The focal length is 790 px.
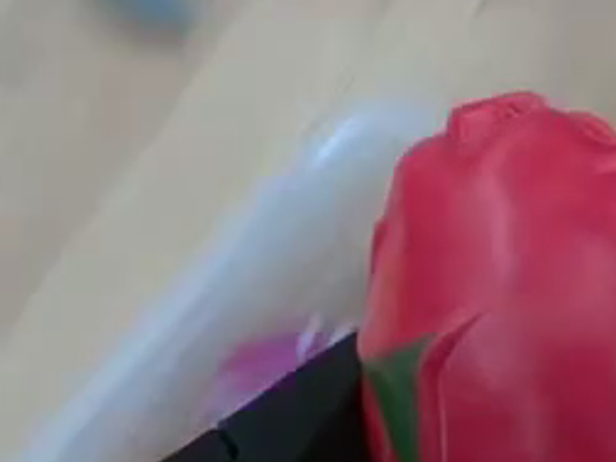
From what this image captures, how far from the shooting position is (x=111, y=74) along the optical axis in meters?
0.30

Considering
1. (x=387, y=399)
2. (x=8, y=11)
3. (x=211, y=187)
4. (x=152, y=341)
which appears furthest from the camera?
(x=8, y=11)

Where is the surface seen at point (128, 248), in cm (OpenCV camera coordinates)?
(-5.4, 0.5, 27.1)

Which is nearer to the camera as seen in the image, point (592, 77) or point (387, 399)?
point (387, 399)

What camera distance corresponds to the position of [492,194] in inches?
3.09

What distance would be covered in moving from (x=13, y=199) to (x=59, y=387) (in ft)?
0.21

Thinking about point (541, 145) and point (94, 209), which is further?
point (94, 209)

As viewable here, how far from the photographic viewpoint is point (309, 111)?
11.73 inches

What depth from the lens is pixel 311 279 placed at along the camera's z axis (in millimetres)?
270

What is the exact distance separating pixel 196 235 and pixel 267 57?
7.7 centimetres

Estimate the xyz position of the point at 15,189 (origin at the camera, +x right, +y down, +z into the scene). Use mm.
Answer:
(-89, -13, 277)

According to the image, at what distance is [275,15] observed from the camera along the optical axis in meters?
0.32

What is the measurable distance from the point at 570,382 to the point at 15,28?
27.8cm

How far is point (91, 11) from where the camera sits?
30.9 centimetres

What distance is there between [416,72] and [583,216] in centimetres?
24.5

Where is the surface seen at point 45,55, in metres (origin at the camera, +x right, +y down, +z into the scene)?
(-0.087, -0.060, 0.299)

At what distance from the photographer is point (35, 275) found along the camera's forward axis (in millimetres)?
265

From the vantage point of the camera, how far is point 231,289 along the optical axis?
0.874 ft

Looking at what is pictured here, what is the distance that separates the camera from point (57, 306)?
26.1 cm

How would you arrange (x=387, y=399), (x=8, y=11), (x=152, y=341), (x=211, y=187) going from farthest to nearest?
1. (x=8, y=11)
2. (x=211, y=187)
3. (x=152, y=341)
4. (x=387, y=399)

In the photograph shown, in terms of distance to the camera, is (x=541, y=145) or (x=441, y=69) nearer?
(x=541, y=145)

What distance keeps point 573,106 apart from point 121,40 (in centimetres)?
17.2

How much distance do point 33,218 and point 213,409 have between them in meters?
0.08
